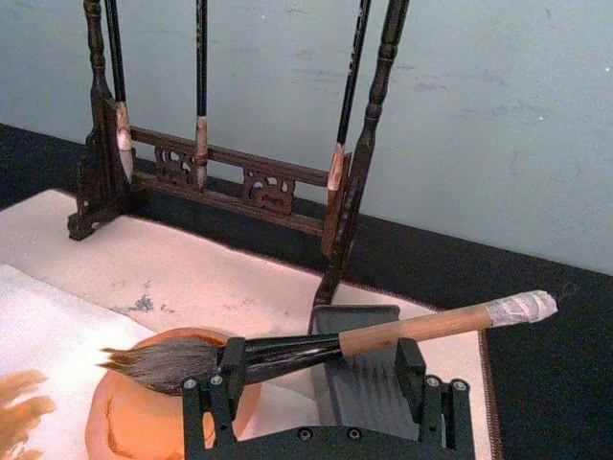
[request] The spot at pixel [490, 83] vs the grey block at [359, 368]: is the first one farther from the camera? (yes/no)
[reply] Yes
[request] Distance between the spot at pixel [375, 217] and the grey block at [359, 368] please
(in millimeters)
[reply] 291 mm
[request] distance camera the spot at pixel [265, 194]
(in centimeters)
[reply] 33.8 cm
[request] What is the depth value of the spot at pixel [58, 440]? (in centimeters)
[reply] 21.3 cm
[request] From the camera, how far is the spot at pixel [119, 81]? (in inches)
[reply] 12.7 in
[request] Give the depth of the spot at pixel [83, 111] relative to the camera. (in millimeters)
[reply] 568 mm
